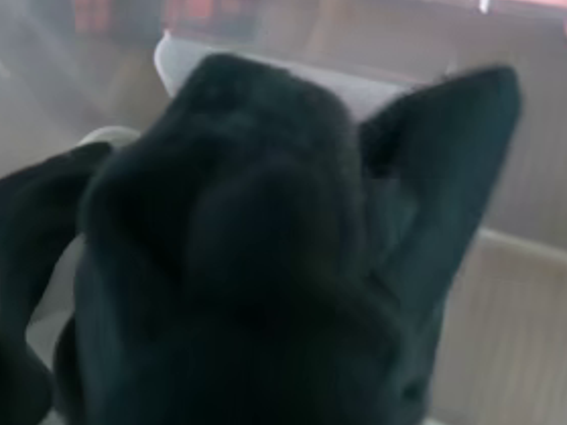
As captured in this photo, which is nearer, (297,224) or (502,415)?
(297,224)

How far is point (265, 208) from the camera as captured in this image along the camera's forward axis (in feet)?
0.249

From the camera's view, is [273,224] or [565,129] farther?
[565,129]

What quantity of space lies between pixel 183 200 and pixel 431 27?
104 mm

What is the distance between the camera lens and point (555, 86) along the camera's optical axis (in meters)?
0.167

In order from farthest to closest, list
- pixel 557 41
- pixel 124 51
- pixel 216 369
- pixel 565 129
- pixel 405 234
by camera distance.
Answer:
pixel 124 51, pixel 565 129, pixel 557 41, pixel 405 234, pixel 216 369

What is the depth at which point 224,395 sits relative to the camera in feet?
0.217

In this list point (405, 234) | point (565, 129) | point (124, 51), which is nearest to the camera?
point (405, 234)

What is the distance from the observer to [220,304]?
0.232ft

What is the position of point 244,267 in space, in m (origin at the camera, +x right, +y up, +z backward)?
(-0.004, -0.006, -0.072)

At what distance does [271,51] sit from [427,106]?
0.331 feet

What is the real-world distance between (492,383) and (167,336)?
0.667ft

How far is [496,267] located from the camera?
260 mm

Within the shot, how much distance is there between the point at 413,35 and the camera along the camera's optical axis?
0.166 m

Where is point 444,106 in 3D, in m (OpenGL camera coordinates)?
(0.023, 0.016, -0.100)

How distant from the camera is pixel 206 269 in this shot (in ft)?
0.238

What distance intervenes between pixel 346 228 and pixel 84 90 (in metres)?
0.229

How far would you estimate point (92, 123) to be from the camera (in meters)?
0.303

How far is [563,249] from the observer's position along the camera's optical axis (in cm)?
25.5

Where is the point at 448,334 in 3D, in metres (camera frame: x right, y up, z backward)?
(0.060, -0.045, -0.255)

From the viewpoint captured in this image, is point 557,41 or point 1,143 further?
point 1,143
